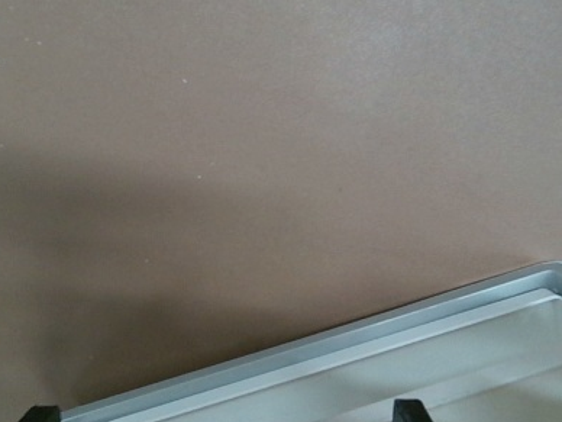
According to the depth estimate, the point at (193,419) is 264 millimetres from the camera.
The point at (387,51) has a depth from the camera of 261 millimetres.
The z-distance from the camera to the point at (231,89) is 260 millimetres.
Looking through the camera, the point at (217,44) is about 255 millimetres away.
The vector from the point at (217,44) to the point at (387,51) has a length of 78 millimetres.
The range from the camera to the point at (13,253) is 271 millimetres.
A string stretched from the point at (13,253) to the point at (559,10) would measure 285 millimetres.
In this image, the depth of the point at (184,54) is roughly 255 millimetres.
